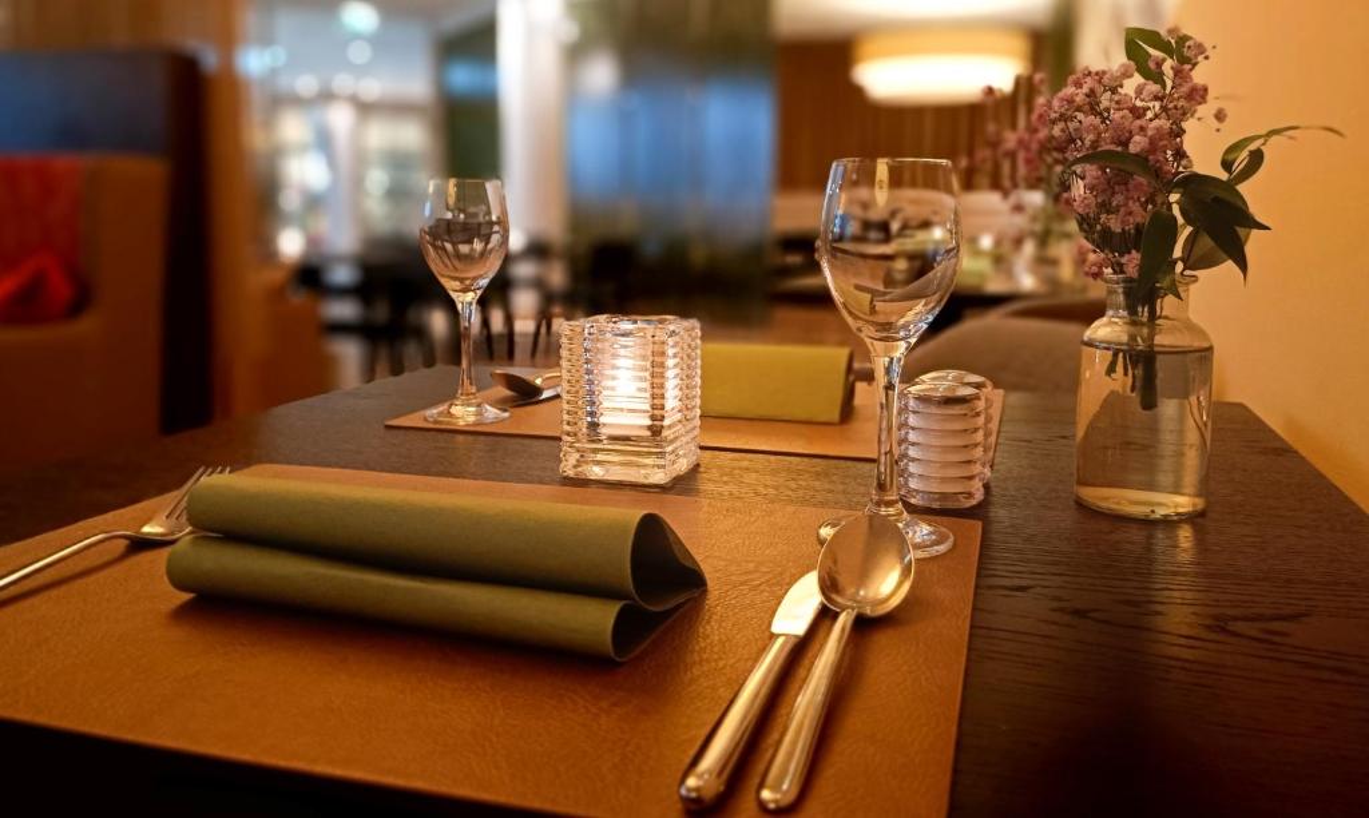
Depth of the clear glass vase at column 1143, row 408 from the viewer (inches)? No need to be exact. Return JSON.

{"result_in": 38}

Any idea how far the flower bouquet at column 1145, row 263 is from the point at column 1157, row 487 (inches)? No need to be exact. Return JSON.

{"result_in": 5}

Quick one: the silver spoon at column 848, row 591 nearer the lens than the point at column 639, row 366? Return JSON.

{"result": true}

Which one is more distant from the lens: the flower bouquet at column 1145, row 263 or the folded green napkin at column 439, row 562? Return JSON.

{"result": "flower bouquet"}

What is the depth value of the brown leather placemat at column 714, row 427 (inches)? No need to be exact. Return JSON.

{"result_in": 46}

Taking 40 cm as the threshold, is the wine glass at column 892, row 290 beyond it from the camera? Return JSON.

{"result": true}

